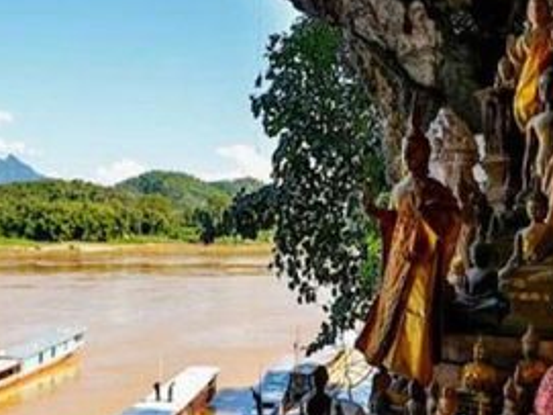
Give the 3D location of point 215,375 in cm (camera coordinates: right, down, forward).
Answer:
(-151, 433, 1801)

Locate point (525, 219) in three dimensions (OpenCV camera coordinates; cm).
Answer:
(212, 10, 550)

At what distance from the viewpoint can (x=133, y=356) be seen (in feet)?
76.3

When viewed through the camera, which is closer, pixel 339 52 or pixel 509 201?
pixel 509 201

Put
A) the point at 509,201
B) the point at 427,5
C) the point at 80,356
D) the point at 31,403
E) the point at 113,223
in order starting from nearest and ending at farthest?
the point at 509,201 < the point at 427,5 < the point at 31,403 < the point at 80,356 < the point at 113,223

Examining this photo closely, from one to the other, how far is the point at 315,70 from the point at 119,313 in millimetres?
21135

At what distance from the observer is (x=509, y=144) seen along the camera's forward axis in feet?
22.7

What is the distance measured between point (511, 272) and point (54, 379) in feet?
61.0

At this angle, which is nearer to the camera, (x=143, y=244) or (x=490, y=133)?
(x=490, y=133)

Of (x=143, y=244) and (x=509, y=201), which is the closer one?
(x=509, y=201)

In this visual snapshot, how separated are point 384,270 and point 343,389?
28.5 feet

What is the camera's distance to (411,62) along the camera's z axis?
1085 centimetres

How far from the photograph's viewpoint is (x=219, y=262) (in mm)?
63944

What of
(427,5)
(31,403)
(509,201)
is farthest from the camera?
(31,403)

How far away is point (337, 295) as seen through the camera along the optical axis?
1282 centimetres

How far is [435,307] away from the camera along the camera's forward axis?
4.42 m

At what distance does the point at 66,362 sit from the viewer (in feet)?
71.3

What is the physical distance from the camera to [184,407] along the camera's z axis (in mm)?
15427

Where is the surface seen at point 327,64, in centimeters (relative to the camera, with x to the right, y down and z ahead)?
(103, -283, 1324)

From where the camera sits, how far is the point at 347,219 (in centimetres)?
1264

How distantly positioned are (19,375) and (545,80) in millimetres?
17518

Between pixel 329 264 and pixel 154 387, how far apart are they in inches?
290

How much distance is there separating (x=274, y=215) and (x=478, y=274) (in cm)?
822
